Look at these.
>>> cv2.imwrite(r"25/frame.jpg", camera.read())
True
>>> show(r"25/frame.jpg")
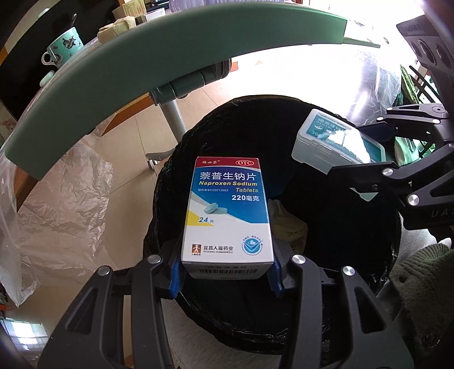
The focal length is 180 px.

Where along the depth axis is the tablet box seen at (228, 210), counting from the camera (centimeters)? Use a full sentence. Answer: Looking through the camera, the tablet box seen at (228, 210) is about 9.4 centimetres away.
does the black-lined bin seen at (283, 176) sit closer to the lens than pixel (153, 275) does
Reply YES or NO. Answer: NO
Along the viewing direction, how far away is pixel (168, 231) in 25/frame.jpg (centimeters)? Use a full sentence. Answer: Pixel (168, 231) in 25/frame.jpg lies at roughly 13.2 centimetres from the camera.
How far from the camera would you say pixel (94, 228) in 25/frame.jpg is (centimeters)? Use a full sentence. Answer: The camera sees pixel (94, 228) in 25/frame.jpg at a depth of 35.3 centimetres.
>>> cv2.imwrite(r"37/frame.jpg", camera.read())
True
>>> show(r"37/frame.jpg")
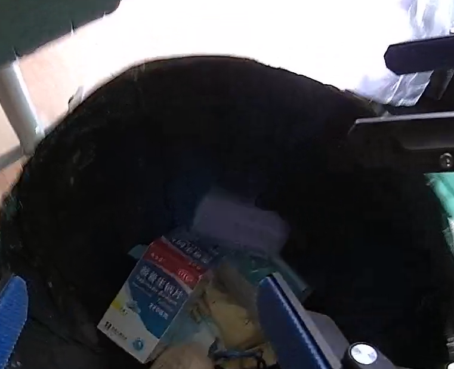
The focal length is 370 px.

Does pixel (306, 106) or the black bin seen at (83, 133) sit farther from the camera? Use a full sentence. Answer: Of pixel (306, 106) and the black bin seen at (83, 133), the one farther from the camera is pixel (306, 106).
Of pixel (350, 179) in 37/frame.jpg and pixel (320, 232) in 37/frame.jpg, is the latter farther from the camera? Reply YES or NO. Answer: YES
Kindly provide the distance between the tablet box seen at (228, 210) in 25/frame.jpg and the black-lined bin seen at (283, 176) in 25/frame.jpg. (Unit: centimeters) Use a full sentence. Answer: distance from the tablet box seen at (228, 210) in 25/frame.jpg to the black-lined bin seen at (283, 176) in 25/frame.jpg is roughly 19.9 centimetres
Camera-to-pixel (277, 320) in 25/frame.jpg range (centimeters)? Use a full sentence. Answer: From the lens, pixel (277, 320) in 25/frame.jpg is about 11.0 centimetres away.
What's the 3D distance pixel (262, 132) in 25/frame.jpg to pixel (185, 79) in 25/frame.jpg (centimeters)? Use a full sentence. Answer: Taking depth into account, pixel (262, 132) in 25/frame.jpg and pixel (185, 79) in 25/frame.jpg are 11.6 centimetres apart.
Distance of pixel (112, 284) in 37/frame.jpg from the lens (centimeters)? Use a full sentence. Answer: The camera's distance to pixel (112, 284) in 37/frame.jpg comes out to 25.1 centimetres.
